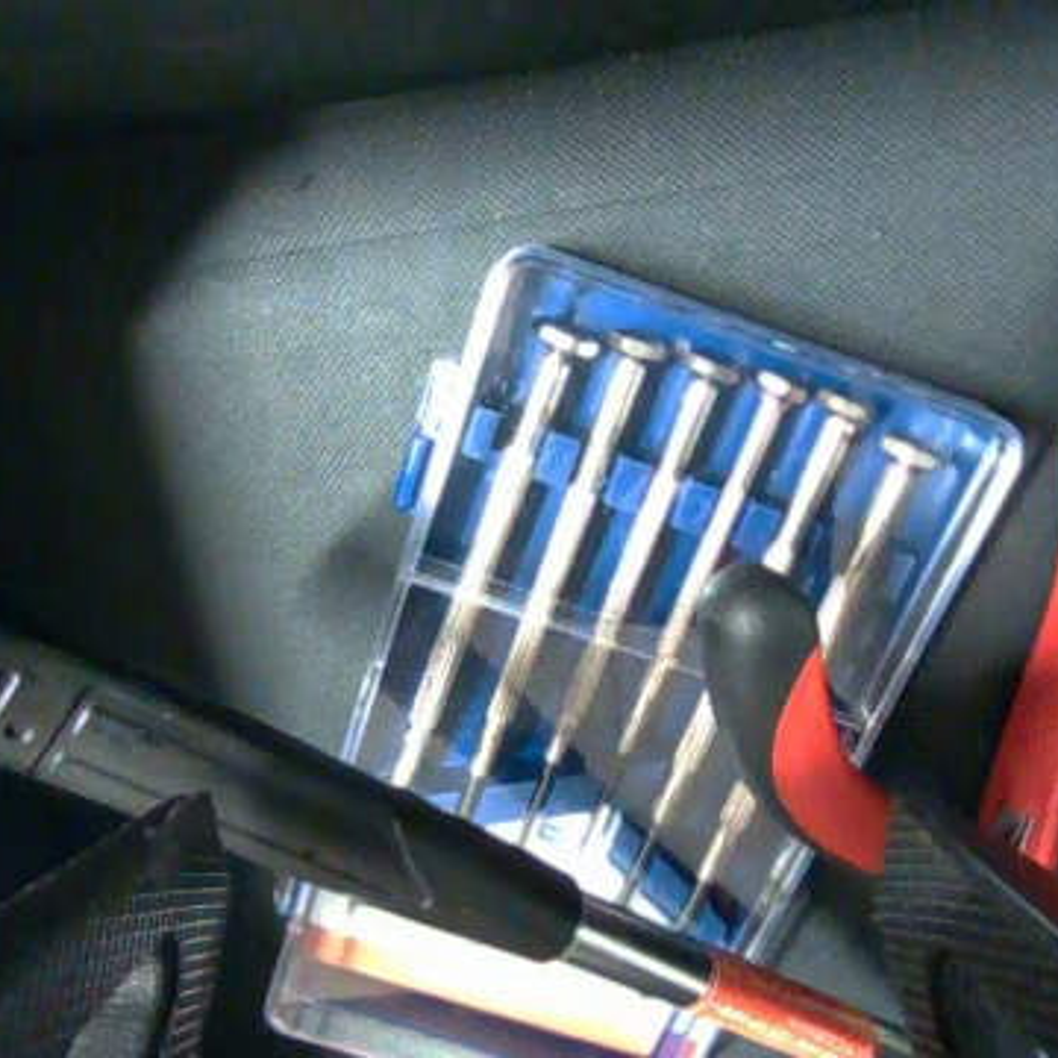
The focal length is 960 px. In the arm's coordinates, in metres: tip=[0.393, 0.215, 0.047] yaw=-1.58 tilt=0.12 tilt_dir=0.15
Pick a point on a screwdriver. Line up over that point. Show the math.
Screwdriver: pixel (571, 348)
Going straight down, the gripper lands at: (554, 638)
Error right in the image ≈ 0.003 m
Error up in the image ≈ 0.045 m
Image right, in the arm's axes = (cos(yaw), sin(yaw)) = (cos(-1.58), sin(-1.58)) = (-0.009, -1.000)
Image up, in the arm's axes = (-sin(yaw), cos(yaw)) = (1.000, -0.009)
Move = error right · image right + error up · image up = 0.003 · (-0.009, -1.000) + 0.045 · (1.000, -0.009) = (0.045, -0.003) m
Target = tip + move = (0.393, 0.215) + (0.045, -0.003) = (0.438, 0.212) m
Length of the move = √(0.045² + (-0.003)²) = 0.045 m
Lined up before the move (within 0.02 m)? 0.045 ≥ 0.02, so no
